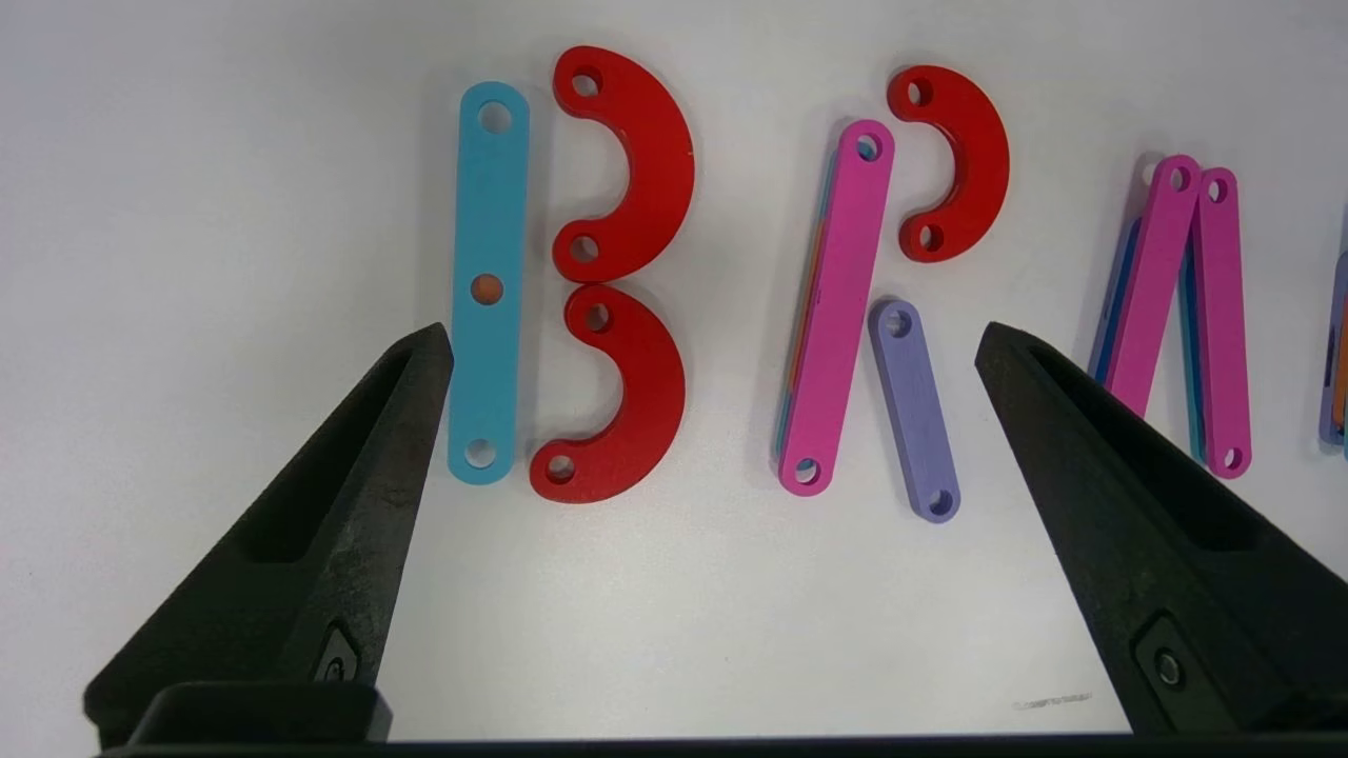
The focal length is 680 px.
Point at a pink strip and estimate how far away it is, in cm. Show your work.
Location: (854, 212)
Edges: (803, 494), (870, 120)
Span in the image = √((870 - 803)² + (494 - 120)²) = 380 px
Real span ≈ 13.1 cm
Depth = focal length × real span / span in the image = 680 × 13.1 / 380 = 23.4 cm
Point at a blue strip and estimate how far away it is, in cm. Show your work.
Location: (493, 154)
Edges: (479, 484), (495, 82)
Span in the image = √((495 - 479)² + (484 - 82)²) = 402 px
Real span ≈ 12.0 cm
Depth = focal length × real span / span in the image = 680 × 12.0 / 402 = 20.3 cm
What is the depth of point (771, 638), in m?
0.253
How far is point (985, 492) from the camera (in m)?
0.270
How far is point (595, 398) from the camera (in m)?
0.227
